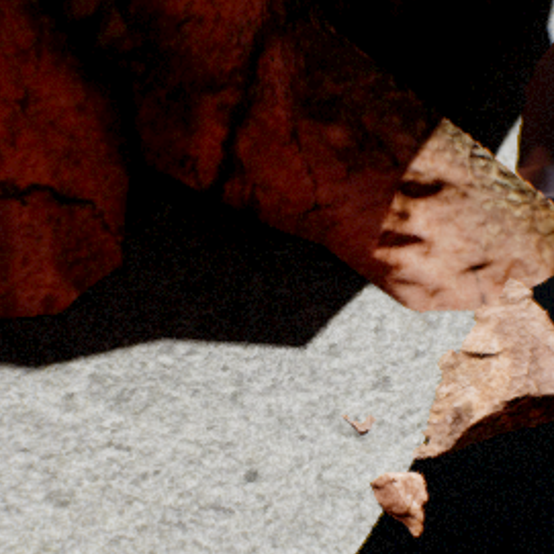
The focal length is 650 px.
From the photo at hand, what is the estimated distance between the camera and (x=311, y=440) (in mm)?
8465

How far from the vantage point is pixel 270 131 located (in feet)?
36.9

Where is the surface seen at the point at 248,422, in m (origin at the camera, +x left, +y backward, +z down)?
(0.38, -8.52, 1.98)

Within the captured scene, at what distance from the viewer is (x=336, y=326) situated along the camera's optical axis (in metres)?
9.77

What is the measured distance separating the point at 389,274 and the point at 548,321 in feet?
8.14

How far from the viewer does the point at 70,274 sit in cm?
948

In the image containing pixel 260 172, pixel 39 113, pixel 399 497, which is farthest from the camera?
pixel 260 172

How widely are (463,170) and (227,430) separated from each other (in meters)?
6.13

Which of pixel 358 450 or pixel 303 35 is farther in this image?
pixel 303 35

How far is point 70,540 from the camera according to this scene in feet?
23.8

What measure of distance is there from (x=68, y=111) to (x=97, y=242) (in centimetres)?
225

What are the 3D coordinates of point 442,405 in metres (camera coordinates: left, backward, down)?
(-2.32, -8.90, 1.84)

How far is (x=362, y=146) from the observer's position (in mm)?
11410

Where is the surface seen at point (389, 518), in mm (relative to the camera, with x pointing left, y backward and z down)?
(-1412, -7765, 3039)

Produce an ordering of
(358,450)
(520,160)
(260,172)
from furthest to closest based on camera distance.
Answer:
(520,160) → (260,172) → (358,450)

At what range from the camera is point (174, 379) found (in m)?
8.78

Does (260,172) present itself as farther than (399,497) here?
Yes

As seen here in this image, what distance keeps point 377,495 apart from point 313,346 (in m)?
2.41

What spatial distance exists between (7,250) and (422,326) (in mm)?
6084

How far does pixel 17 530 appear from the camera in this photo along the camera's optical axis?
23.8ft

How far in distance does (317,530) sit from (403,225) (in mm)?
5235

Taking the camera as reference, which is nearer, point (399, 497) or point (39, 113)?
point (399, 497)

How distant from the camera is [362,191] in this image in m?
11.0
